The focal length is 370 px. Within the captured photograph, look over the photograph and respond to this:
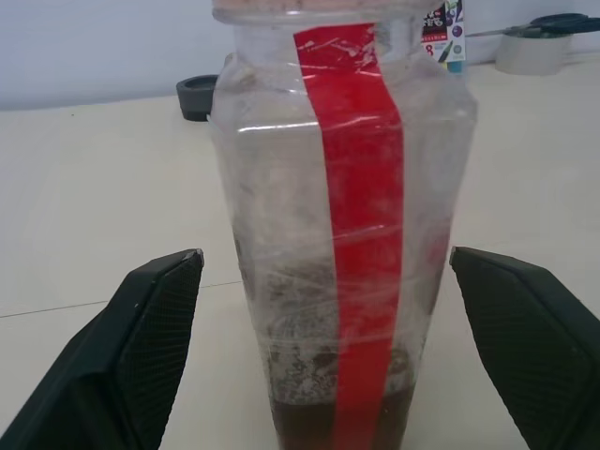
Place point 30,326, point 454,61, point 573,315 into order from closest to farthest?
point 573,315 → point 30,326 → point 454,61

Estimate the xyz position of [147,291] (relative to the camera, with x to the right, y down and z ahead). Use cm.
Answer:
(-2.9, 1.3, 7.1)

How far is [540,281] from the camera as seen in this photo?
7.2 cm

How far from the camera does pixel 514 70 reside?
1.647 feet

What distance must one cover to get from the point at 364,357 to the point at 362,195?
1.52 inches

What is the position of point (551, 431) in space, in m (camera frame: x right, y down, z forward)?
(0.044, 0.036, 0.064)

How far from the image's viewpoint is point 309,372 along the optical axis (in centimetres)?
9.0

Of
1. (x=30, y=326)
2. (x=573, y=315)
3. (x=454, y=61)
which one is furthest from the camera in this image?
(x=454, y=61)

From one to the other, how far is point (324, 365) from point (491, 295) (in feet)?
0.135

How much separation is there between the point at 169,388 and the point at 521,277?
7.4cm

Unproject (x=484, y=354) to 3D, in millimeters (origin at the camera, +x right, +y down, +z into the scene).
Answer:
(42, 29, 83)

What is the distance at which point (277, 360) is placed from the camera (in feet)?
0.288

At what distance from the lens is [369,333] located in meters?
0.077

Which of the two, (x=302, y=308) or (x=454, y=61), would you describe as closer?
(x=302, y=308)

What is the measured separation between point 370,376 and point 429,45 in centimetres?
47.6

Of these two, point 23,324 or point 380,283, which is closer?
point 380,283

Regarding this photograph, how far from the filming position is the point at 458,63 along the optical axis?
46.7 centimetres

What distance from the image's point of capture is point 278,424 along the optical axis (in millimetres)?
103

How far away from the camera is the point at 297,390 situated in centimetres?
9.3

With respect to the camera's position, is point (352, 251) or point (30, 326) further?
point (30, 326)

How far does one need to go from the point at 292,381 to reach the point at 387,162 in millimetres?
59

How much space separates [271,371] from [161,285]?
37 millimetres

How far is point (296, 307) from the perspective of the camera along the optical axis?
0.273ft
